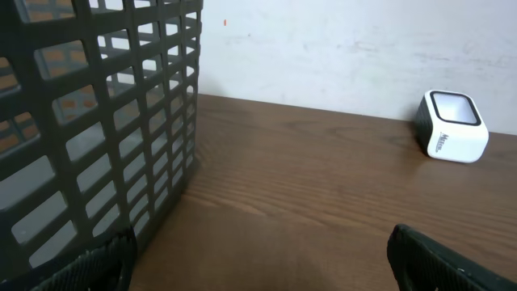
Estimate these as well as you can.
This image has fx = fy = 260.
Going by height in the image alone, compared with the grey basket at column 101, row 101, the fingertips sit lower.
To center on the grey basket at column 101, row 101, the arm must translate left.
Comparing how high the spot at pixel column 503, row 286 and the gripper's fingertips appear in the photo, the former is lower.
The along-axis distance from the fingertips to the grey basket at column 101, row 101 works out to 7.1 centimetres.
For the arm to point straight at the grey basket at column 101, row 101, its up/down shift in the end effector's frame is 3.0 centimetres up.
